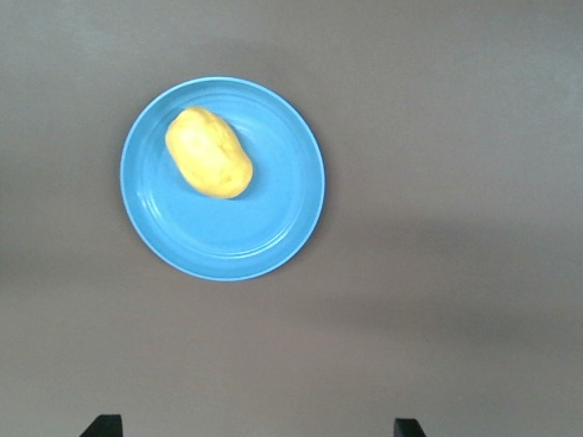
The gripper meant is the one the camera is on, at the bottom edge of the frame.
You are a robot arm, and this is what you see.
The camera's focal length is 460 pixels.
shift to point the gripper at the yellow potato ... left 6.6 centimeters and up 13.2 centimeters
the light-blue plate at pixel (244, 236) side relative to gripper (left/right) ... left
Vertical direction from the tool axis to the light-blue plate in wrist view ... up
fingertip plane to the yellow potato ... 26.5 centimeters
